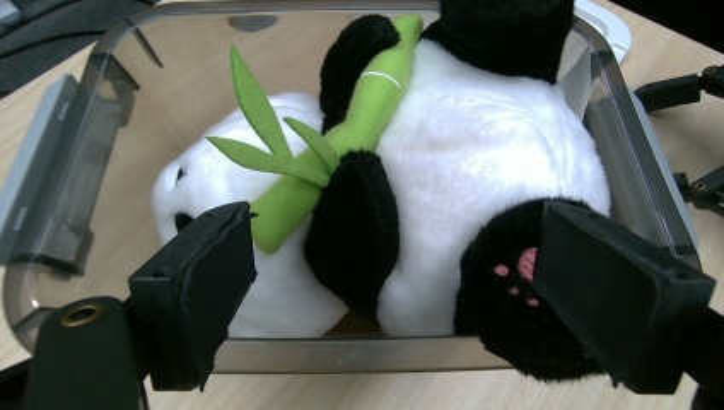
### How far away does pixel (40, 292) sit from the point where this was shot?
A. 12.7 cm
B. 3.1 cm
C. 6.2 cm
A

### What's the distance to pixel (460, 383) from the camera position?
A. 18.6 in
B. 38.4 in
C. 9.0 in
C

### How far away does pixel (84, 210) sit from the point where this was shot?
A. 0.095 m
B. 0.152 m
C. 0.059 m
B

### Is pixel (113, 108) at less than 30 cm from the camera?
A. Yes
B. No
A

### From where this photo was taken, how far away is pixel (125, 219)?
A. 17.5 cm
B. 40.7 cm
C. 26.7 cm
A

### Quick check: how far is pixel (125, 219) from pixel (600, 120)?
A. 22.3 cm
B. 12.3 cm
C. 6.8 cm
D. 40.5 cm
A

